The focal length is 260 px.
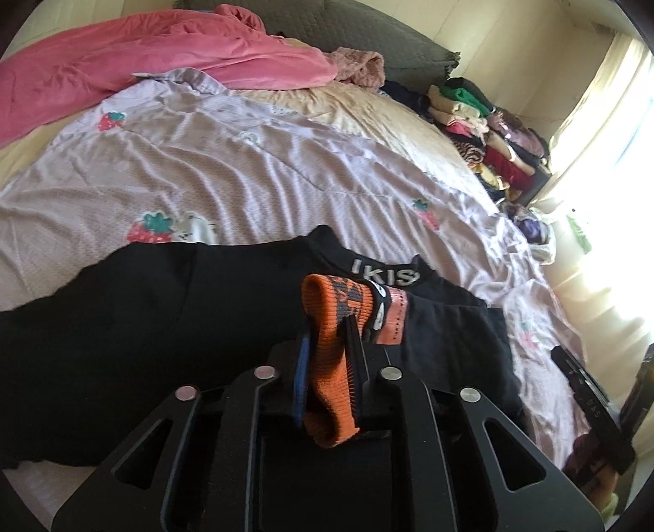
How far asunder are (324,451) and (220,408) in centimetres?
11.9

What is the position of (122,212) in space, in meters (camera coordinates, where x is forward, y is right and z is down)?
(0.186, -0.197, -0.050)

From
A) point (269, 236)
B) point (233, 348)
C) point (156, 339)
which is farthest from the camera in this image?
point (269, 236)

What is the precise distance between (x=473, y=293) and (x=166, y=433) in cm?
39.1

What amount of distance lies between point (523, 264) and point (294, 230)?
58.1cm

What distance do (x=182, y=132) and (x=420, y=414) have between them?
402mm

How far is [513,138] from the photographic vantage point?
129.6 cm

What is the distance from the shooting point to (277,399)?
67 millimetres

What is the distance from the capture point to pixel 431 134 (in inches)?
42.93

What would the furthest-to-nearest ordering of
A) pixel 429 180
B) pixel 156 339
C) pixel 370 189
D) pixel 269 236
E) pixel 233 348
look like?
pixel 429 180 > pixel 370 189 > pixel 269 236 > pixel 233 348 > pixel 156 339

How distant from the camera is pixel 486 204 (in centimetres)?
74.9

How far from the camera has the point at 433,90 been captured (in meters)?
1.477

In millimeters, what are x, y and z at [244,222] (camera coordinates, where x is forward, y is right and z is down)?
(240, -81, -42)

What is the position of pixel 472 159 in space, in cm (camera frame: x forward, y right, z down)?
(134.1, 91.8, -67.0)

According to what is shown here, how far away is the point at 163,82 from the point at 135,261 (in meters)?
0.509

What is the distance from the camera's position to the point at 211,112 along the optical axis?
351mm

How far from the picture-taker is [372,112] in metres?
0.870

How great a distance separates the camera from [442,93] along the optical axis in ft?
4.658

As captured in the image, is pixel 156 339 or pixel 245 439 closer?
pixel 245 439

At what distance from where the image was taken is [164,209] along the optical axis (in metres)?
0.210

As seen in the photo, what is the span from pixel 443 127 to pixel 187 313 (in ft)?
5.712

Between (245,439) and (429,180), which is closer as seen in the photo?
(245,439)

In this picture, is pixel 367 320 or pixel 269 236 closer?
pixel 367 320
